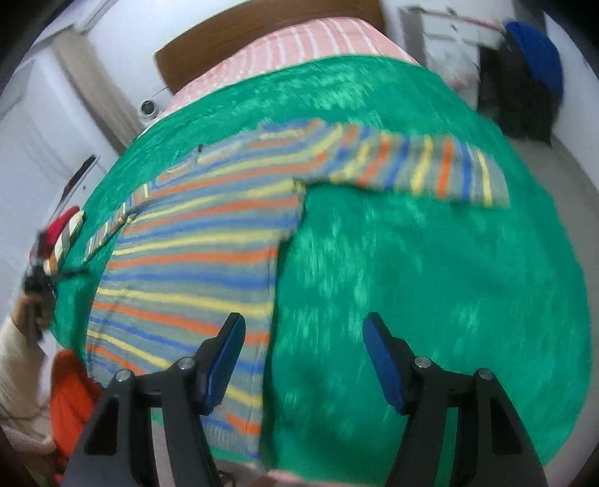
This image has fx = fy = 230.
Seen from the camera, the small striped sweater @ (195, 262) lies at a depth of 256mm.
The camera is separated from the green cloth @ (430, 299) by 165mm.
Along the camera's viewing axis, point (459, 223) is 187mm out.
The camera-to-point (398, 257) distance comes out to 193mm.
